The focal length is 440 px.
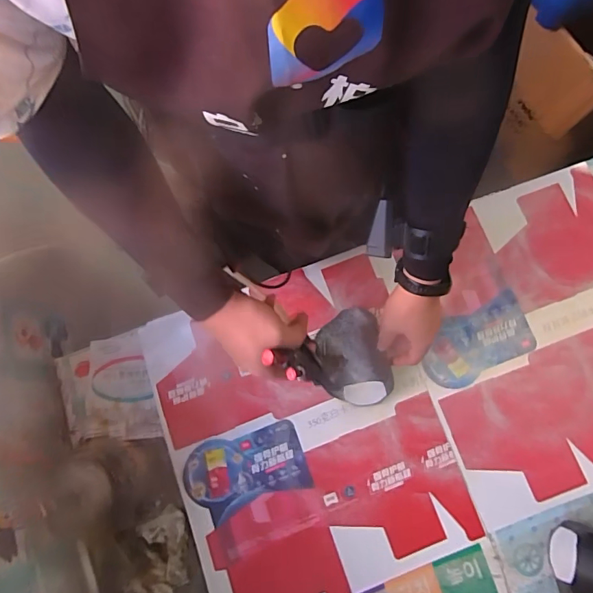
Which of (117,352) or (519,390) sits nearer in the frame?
(519,390)

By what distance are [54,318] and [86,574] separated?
15.80 inches

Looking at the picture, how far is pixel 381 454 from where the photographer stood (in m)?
0.656

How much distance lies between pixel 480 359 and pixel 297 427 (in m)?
0.300

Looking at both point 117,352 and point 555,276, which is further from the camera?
point 117,352

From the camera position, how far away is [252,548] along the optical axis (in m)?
0.656

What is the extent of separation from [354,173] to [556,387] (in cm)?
45.5

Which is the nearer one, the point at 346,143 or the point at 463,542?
the point at 346,143

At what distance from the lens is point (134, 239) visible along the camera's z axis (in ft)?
1.363

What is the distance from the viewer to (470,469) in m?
0.639

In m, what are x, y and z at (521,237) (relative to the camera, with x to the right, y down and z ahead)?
(0.370, -0.097, 0.676)

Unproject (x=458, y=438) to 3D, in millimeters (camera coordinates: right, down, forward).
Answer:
(247, 210, 646)

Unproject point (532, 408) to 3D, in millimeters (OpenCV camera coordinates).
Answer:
(359, 167, 635)

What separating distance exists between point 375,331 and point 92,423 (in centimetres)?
44.3

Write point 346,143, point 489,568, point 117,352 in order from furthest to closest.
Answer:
point 117,352, point 489,568, point 346,143

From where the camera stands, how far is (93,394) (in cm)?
71.7

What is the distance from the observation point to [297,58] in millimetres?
242

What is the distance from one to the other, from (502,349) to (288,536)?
0.424 meters

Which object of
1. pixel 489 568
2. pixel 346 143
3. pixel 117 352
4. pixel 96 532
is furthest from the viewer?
pixel 117 352

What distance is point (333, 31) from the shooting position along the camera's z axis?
237 mm

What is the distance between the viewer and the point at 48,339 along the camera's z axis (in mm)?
780

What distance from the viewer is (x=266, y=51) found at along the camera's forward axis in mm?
234

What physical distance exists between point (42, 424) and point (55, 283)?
0.252 metres
